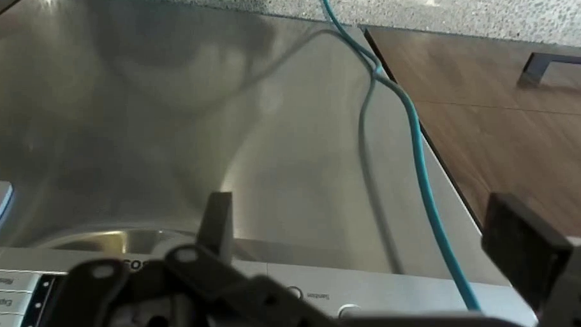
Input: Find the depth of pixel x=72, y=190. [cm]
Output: about 39.4 centimetres
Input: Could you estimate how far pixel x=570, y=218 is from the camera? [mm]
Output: about 489 millimetres
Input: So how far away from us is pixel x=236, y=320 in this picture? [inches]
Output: about 3.5 inches
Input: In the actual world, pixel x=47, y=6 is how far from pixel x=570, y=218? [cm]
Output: about 79.8 centimetres
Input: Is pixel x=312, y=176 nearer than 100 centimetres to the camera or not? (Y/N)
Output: Y
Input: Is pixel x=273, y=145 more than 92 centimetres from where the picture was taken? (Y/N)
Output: N
